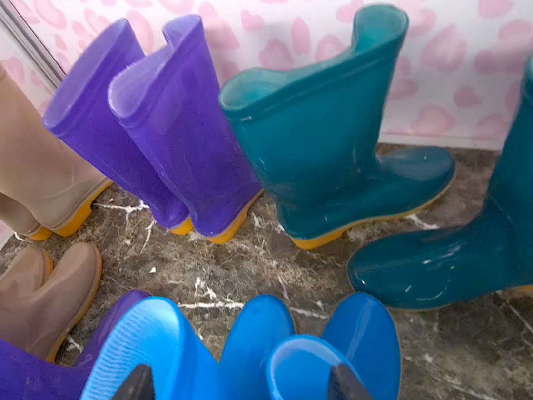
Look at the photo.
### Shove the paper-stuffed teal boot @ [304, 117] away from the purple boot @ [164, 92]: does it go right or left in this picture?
right

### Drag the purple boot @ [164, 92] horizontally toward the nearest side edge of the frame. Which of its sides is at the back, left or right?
right

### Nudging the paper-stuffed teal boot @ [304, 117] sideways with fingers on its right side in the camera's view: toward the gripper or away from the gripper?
toward the gripper

